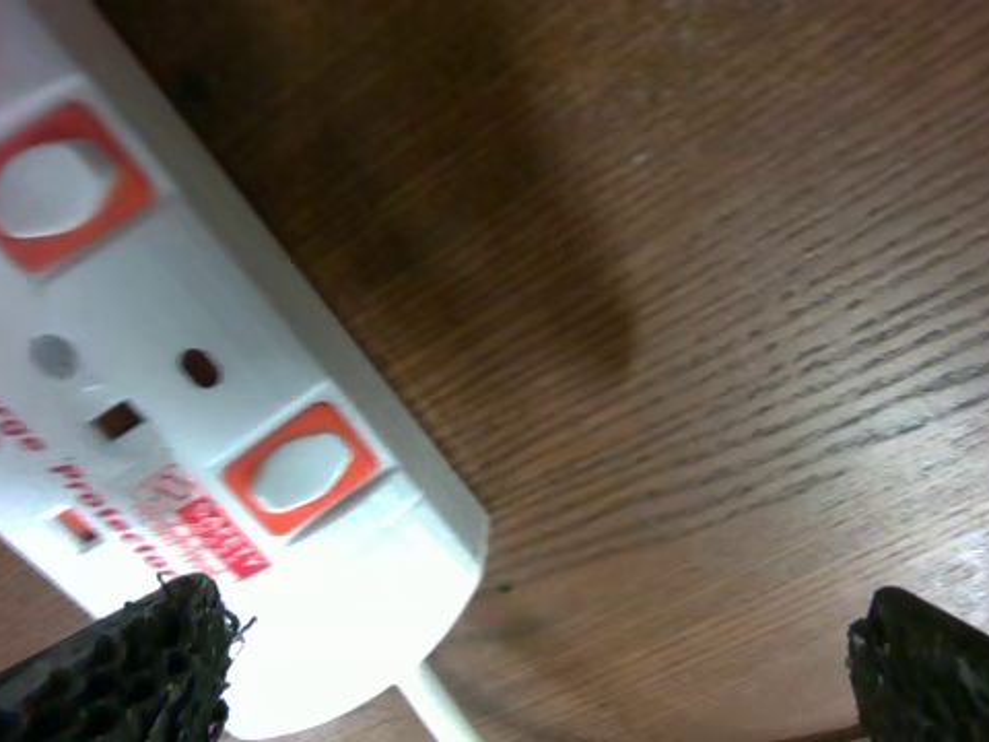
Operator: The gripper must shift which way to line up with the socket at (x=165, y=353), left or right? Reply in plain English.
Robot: The side of the gripper that the socket at (x=165, y=353) is on is the left.
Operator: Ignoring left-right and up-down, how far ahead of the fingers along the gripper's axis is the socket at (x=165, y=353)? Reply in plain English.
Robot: Counting only the direction the gripper points, the socket at (x=165, y=353) is ahead of the jaw tips by 2.2 centimetres.
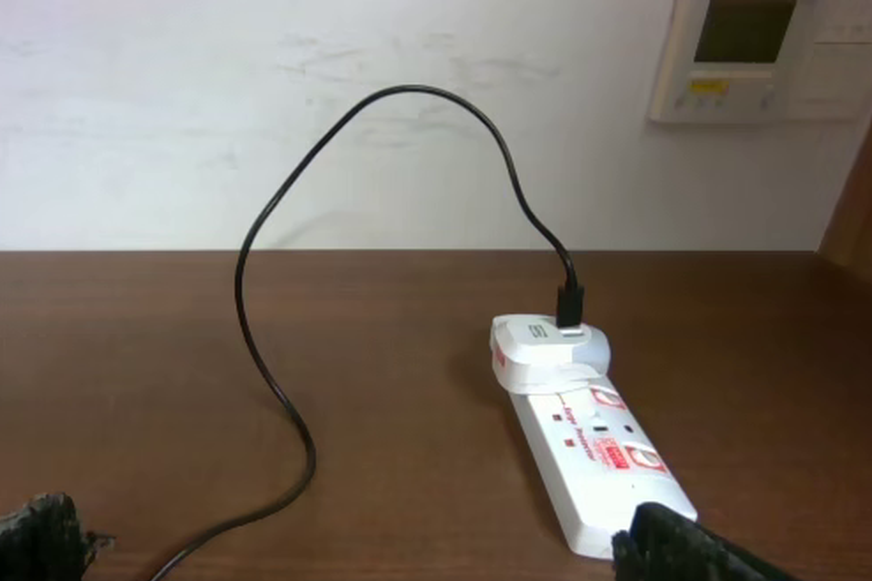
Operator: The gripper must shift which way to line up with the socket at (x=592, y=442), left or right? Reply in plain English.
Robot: The side of the gripper that the socket at (x=592, y=442) is on is the right.
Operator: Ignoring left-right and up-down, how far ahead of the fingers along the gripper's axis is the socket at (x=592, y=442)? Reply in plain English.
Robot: Counting only the direction the gripper points, the socket at (x=592, y=442) is ahead of the jaw tips by 19.0 centimetres.
